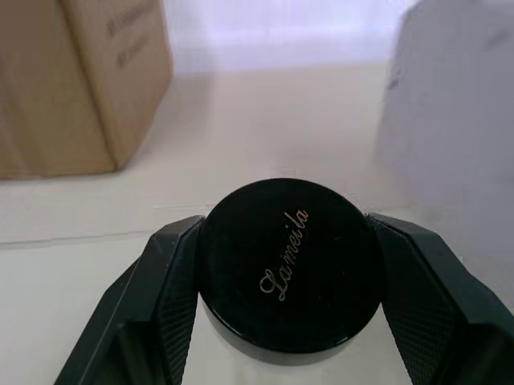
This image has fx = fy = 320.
(1) Not the length, the width: how wide is the round black compact?
Solution: Approx. 4.6 centimeters
(2) What's the camera depth reading for the round black compact?
Solution: Approx. 7.8 centimeters
